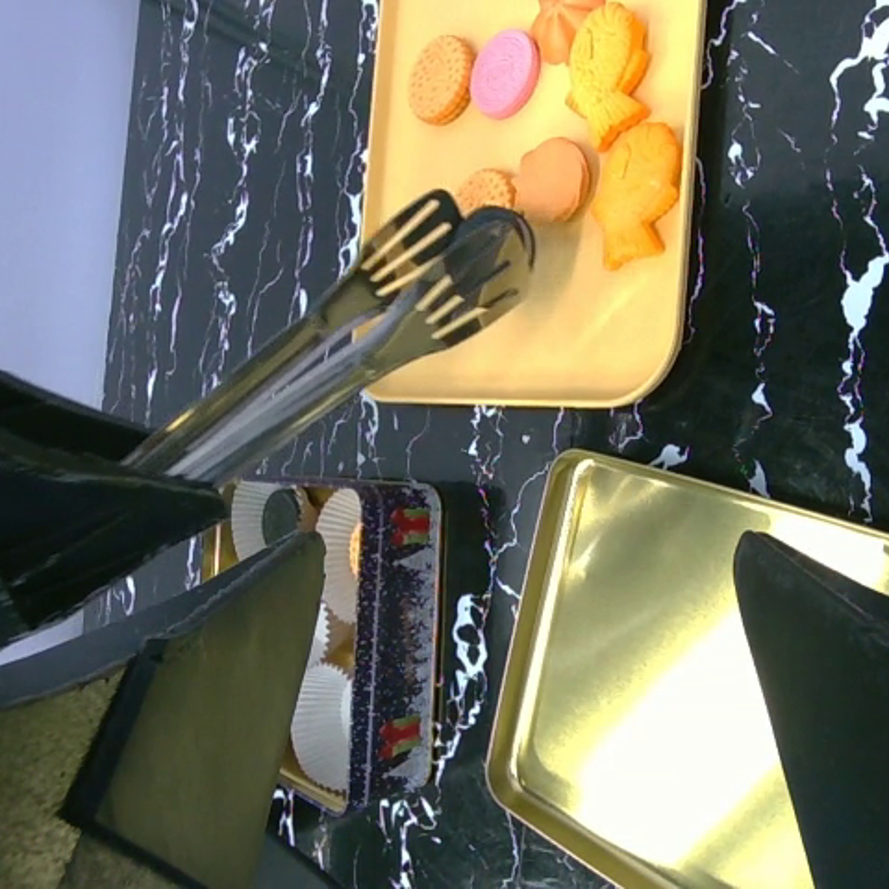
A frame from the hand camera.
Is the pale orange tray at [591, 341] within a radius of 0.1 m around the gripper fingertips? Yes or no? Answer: No
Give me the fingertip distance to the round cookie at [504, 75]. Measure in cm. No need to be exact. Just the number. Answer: 31
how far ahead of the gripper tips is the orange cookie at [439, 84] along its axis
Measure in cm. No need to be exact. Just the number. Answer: 34
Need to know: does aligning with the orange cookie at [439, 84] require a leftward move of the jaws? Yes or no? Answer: Yes
